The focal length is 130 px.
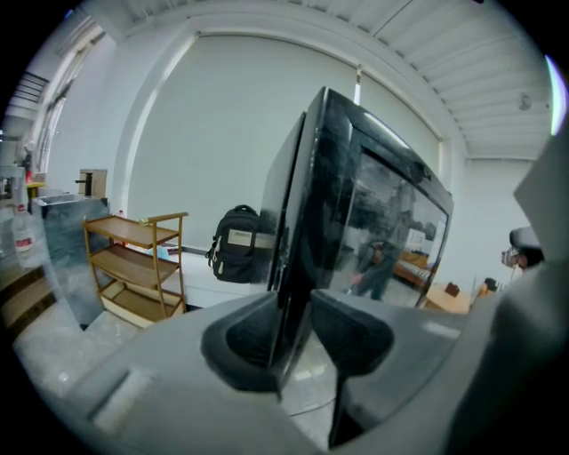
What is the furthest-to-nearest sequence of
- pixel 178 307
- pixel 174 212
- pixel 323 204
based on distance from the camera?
pixel 174 212, pixel 178 307, pixel 323 204

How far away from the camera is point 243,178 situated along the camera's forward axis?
0.945 metres

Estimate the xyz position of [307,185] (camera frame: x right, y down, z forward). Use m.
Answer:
(0.012, -0.029, 0.092)

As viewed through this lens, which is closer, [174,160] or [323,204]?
[323,204]

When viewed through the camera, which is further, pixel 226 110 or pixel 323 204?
pixel 226 110

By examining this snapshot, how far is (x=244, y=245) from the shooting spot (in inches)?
32.37

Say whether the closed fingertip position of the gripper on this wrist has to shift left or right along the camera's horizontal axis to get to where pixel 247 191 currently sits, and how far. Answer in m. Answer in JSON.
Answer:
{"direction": "left", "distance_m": 0.331}

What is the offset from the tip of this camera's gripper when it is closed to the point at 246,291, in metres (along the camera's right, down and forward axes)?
(-0.325, 0.422, 0.783)

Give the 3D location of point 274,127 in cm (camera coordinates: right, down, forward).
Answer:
(-12.8, -78.9, 91.9)

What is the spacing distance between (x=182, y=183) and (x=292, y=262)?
3.820 ft

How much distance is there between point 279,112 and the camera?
2.951ft

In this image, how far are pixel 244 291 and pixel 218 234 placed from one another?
1.488ft

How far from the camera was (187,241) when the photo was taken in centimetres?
93.1

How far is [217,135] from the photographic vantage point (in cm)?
83.3

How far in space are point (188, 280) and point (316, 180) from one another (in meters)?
1.112

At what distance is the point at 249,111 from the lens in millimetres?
846

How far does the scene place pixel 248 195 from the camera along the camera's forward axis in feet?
3.207

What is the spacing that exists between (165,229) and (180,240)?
11.8 centimetres

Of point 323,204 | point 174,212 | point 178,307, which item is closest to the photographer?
point 323,204

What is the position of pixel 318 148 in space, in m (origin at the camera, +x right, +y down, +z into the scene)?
(0.021, -0.057, 0.089)

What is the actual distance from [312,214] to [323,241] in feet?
0.074

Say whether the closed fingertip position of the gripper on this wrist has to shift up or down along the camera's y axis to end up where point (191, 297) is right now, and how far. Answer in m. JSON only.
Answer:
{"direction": "down", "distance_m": 0.488}

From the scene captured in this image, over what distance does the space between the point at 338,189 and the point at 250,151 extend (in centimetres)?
104.3

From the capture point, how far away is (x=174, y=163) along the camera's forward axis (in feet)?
2.586

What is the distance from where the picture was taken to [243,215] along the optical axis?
33.47 inches

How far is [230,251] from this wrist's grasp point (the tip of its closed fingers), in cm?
80.6
